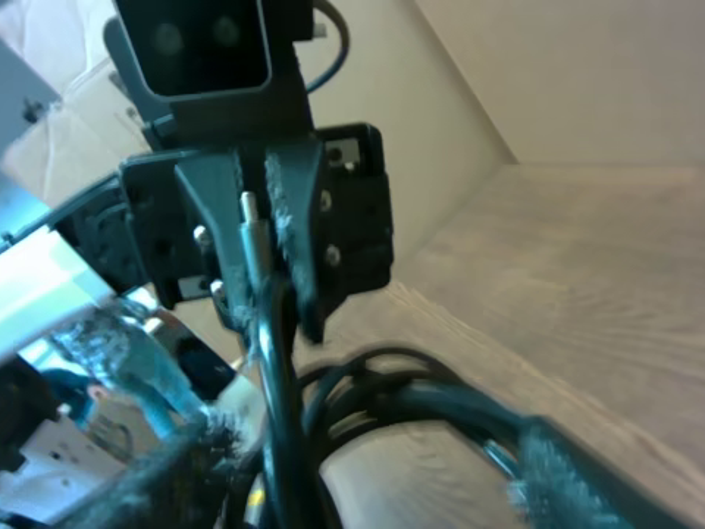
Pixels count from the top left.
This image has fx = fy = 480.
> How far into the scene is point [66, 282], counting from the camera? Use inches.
Roughly 11 in.
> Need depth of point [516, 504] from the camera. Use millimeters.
Roughly 458 mm.
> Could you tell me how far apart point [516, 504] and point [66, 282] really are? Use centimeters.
Roughly 43 cm.
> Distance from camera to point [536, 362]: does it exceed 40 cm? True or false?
True.
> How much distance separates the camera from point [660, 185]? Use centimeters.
Roughly 66 cm.
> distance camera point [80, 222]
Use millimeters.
Roughly 266 mm.
